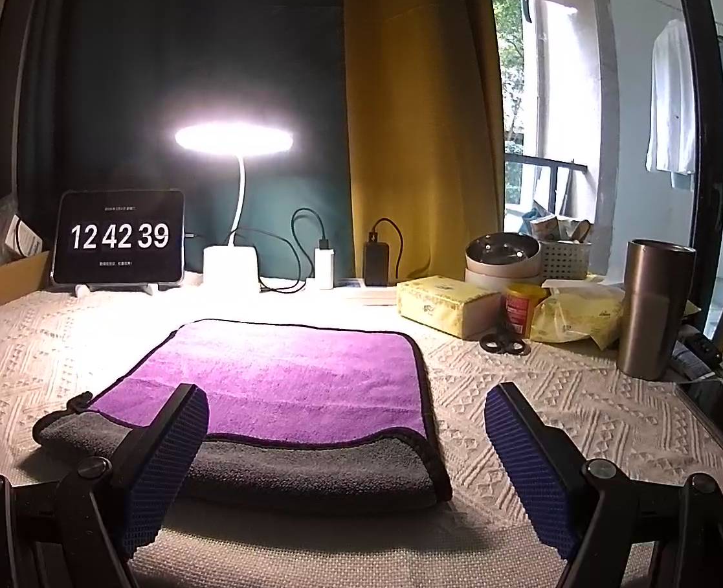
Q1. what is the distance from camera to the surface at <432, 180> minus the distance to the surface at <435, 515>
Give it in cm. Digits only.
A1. 41.0

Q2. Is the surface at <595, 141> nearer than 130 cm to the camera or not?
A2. no

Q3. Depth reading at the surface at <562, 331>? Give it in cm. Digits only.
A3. 44.9

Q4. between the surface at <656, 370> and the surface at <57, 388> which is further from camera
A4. surface at <656, 370>

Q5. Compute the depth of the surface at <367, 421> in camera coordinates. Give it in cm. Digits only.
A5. 31.3

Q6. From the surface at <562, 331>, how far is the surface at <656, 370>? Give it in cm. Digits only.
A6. 13.4

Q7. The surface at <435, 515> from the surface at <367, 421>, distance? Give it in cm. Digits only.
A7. 11.0

